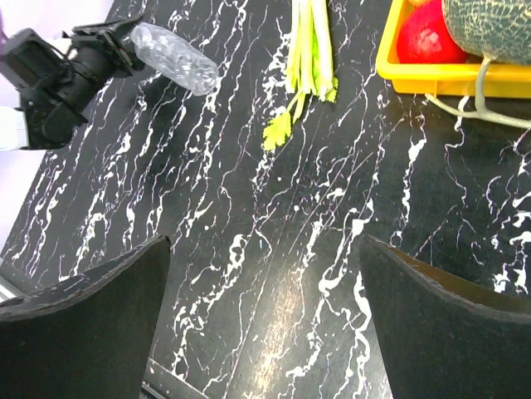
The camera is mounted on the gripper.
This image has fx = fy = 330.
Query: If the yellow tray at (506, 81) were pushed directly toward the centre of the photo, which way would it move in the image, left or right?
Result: left
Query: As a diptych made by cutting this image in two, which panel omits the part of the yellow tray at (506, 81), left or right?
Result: left
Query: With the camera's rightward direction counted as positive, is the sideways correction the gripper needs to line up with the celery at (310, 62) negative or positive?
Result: positive
